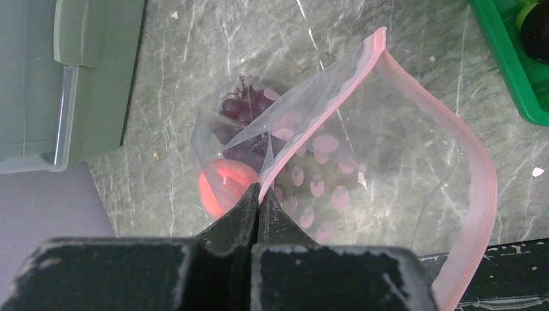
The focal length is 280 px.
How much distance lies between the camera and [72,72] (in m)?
0.365

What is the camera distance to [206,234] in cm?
8.3

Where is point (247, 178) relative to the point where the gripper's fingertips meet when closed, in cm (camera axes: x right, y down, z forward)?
(-2.2, 0.6, 15.7)

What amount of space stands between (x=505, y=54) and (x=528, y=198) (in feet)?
0.539

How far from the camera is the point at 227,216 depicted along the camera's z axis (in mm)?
98

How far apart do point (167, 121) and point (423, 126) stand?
0.378 m

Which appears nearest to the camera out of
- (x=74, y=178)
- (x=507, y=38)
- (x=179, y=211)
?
(x=507, y=38)

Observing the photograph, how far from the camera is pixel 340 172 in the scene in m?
0.363

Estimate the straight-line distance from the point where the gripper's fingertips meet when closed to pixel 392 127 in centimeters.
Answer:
23.7

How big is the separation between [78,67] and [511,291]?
0.596m

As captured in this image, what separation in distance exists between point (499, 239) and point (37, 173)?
718 mm

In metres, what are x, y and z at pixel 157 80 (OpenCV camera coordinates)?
(-0.191, -0.126, 0.457)

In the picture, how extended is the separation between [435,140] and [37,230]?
0.635 metres

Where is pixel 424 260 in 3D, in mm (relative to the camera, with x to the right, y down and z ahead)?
(187, 128, 345)

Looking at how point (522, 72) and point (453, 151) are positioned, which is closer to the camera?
point (522, 72)

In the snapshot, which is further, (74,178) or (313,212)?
(74,178)

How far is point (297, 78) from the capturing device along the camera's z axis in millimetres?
369

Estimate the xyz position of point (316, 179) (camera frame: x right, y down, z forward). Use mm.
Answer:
(56, 29, 368)

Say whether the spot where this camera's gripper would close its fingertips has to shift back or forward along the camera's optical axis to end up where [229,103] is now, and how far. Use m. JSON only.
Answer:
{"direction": "forward", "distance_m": 0.185}

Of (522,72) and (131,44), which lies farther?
(131,44)

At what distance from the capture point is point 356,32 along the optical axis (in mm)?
332

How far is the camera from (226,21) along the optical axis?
0.393 metres

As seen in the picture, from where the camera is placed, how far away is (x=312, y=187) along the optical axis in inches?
14.57

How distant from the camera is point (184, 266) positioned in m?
0.033

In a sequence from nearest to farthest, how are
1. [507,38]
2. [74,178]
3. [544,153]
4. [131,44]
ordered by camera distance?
[507,38]
[544,153]
[131,44]
[74,178]

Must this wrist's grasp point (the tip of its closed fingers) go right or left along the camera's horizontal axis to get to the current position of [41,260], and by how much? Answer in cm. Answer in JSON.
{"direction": "left", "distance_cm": 2.1}

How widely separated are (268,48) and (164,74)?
186 mm
